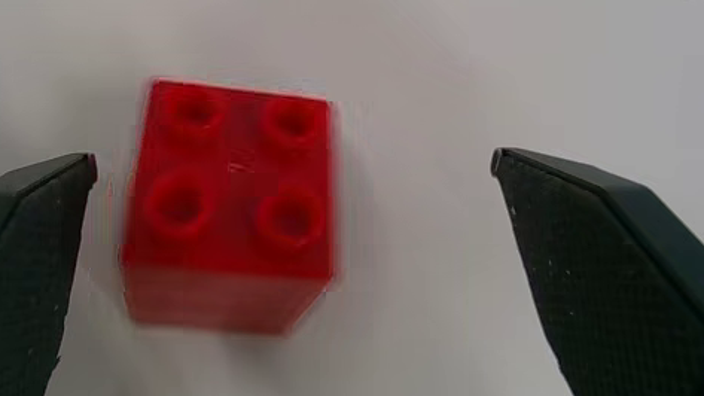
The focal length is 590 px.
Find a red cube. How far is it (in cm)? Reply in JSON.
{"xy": [235, 203], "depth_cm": 9.1}
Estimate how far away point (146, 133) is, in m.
0.096
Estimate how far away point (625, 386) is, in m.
0.067
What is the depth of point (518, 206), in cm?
9.5
